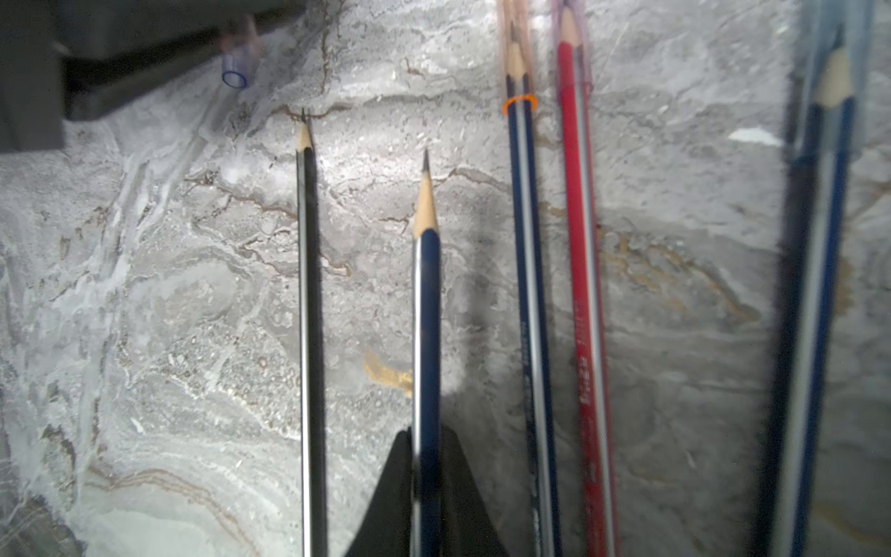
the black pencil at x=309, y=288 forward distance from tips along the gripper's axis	44 millimeters
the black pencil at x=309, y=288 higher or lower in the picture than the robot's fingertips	Higher
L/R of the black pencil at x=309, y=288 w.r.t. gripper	Left
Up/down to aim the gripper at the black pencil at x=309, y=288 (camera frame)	Up
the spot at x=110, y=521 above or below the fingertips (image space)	Below
